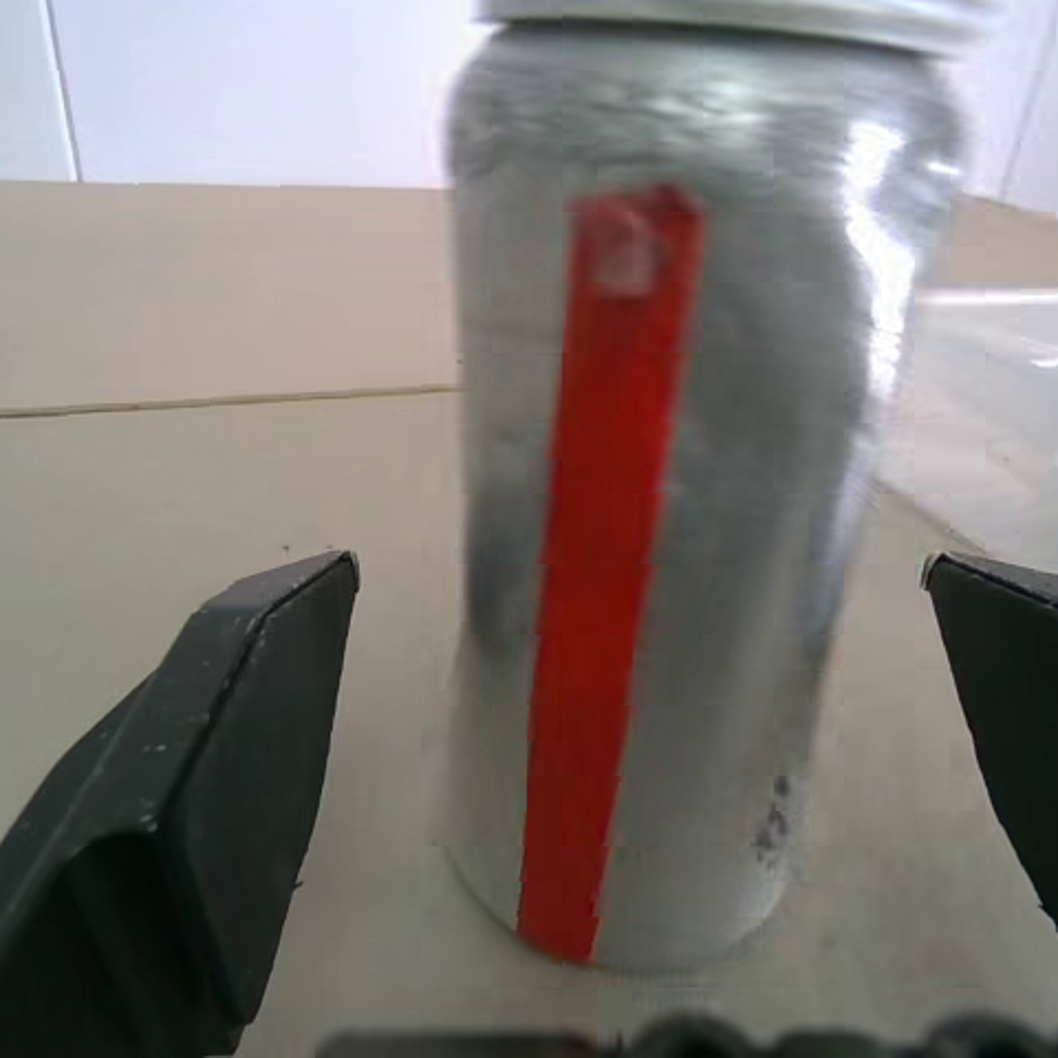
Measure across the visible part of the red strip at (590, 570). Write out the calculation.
True size ≈ 1.1 cm
Endpoints: (543, 566), (650, 576)
Apparent size = √((650 - 543)² + (576 - 566)²) = 107 px
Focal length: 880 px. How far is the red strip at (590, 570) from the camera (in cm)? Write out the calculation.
Distance from the camera = focal length · true size / apparent size = 880 · 1.1 / 107 = 9.0 cm
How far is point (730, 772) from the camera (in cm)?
9.8
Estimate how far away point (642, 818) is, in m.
0.098
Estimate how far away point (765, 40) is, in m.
0.067
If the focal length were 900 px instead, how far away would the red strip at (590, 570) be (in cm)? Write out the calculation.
Distance from the camera = focal length · true size / apparent size = 900 · 1.1 / 107 = 9.3 cm
